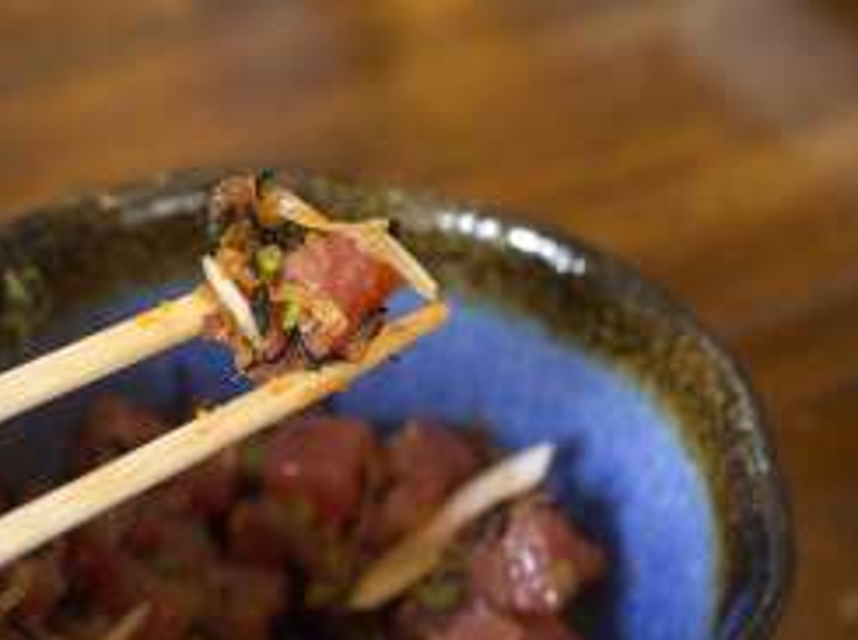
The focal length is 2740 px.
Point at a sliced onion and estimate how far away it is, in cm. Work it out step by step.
Pixel: (450, 526)
Opposite edges: (351, 606), (551, 445)
Size in pixels = √((551 - 351)² + (606 - 445)²) = 257 px
True size ≈ 4.0 cm
Depth = focal length × true size / size in pixels = 2740 × 4.0 / 257 = 42.6 cm
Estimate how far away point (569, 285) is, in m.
0.421
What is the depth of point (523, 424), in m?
0.436
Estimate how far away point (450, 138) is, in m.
0.550
